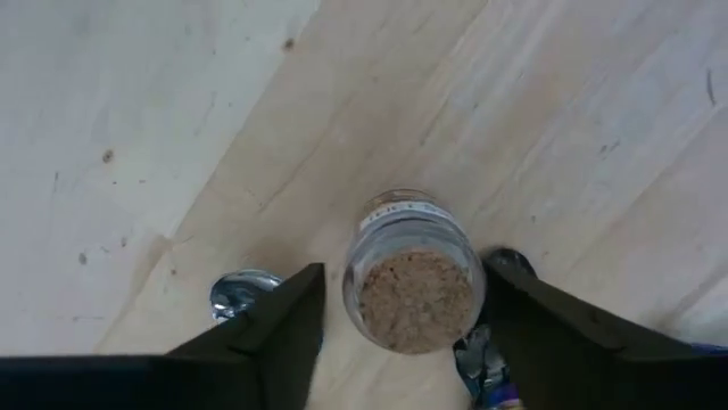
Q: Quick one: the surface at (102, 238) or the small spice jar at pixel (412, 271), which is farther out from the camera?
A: The surface at (102, 238).
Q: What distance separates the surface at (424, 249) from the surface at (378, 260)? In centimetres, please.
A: 1.2 cm or so.
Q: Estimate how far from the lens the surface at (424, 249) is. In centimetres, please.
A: 9.3 cm.
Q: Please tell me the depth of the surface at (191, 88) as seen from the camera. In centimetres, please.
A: Its depth is about 13.8 cm.
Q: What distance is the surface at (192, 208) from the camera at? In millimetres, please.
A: It's roughly 150 mm from the lens.
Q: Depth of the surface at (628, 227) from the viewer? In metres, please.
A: Estimated at 0.147 m.
